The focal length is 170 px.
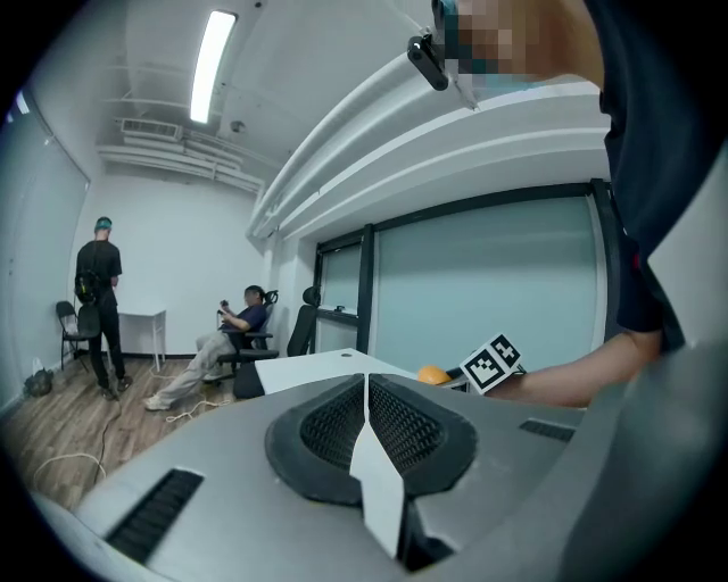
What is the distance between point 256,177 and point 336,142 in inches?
57.49

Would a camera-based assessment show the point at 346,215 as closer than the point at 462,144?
No

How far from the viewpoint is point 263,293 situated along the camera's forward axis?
1.944 m

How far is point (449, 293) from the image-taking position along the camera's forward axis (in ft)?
3.650

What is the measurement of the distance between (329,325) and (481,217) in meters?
1.890

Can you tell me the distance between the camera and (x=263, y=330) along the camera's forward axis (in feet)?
5.580

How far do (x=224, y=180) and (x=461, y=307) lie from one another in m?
3.375

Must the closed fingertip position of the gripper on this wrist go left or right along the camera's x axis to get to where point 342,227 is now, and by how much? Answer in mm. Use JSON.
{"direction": "left", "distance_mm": 239}

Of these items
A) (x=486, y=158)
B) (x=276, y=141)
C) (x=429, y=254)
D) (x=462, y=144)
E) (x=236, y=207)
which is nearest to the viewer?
(x=486, y=158)

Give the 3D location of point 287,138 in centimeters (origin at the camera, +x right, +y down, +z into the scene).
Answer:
(-111.7, -218.3, 183.4)

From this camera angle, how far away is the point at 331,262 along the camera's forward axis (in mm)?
2109

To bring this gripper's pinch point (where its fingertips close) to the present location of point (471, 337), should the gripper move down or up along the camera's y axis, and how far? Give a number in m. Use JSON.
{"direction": "down", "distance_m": 0.246}

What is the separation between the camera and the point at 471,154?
0.686 m

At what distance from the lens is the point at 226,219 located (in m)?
2.204

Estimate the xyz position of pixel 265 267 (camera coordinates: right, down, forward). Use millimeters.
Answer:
(-1531, -357, 2397)

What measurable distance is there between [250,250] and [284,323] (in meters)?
1.456

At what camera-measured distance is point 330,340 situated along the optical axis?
6.679ft

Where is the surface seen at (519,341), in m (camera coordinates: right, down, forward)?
(0.894, 0.296, 0.782)

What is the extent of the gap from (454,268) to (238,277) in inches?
116.76

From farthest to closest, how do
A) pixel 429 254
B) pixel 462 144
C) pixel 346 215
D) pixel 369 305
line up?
pixel 369 305, pixel 346 215, pixel 429 254, pixel 462 144

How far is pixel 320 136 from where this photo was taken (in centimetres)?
78.0

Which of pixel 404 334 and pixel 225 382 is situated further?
pixel 225 382

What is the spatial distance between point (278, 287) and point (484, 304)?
2.572 metres

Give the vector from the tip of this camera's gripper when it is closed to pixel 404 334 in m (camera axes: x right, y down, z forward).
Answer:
(0.305, 0.303, 1.239)

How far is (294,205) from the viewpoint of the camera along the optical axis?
1558 millimetres

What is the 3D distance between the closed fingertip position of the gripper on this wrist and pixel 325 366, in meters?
0.825

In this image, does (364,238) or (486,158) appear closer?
(486,158)
